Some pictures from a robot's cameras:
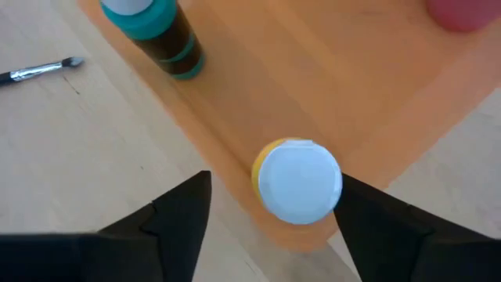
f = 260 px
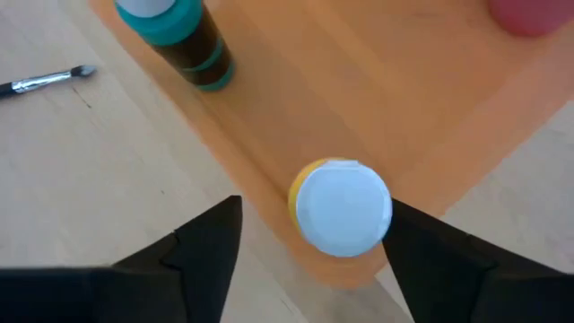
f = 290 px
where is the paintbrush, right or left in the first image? left
